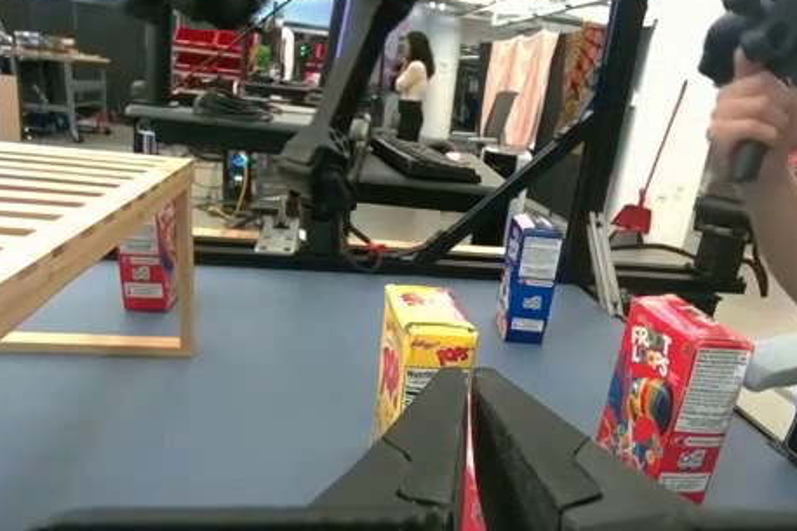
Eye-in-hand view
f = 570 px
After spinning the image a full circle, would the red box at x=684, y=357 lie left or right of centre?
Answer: Right.
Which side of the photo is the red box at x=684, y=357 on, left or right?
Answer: Right.
